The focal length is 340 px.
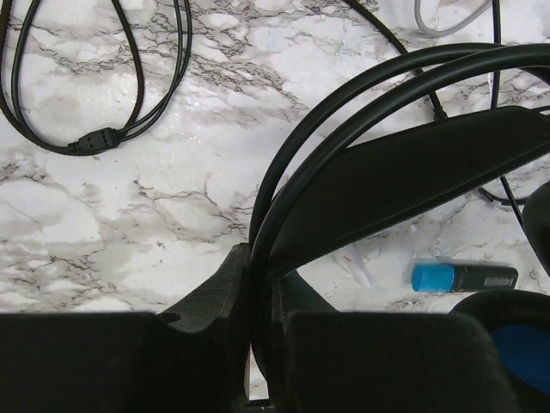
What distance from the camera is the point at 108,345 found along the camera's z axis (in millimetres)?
32

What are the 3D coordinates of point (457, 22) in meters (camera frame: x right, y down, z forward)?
(0.140, -0.146, 0.259)

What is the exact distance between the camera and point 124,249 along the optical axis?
272 mm

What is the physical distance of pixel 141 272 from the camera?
11.01 inches

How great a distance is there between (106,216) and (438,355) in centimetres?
27.6

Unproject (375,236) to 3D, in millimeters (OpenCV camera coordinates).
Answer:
(88, 23, 301)

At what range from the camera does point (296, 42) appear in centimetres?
24.7

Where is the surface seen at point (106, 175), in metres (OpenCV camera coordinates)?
(-0.131, -0.026, 0.255)

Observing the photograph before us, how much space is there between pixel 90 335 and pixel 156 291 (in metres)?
0.274

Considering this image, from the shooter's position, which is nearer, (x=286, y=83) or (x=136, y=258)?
(x=286, y=83)

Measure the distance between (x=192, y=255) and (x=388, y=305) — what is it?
191mm

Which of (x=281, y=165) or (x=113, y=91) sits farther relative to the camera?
(x=113, y=91)

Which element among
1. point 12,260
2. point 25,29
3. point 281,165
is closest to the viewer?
point 281,165

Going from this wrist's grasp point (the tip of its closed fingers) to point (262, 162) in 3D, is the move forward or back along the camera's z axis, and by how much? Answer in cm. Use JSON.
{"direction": "forward", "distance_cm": 11.9}

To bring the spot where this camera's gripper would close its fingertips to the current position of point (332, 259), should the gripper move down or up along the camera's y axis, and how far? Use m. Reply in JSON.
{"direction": "down", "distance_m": 0.025}

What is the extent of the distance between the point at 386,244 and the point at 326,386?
291 mm

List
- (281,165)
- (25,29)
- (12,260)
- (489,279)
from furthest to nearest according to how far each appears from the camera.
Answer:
(489,279)
(12,260)
(25,29)
(281,165)

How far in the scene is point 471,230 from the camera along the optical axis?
0.313 metres

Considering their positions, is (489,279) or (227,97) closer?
(227,97)

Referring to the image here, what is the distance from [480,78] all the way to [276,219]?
26.3 centimetres

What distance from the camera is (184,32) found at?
23.5cm

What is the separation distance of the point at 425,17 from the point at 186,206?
9.30 inches

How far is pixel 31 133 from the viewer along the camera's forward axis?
0.767 feet

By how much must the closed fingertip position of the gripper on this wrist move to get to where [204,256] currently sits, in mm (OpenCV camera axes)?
(-55, 20, 135)

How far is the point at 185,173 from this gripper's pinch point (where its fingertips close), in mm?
139

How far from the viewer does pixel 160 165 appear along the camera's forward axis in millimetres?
258

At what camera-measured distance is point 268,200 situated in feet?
0.442
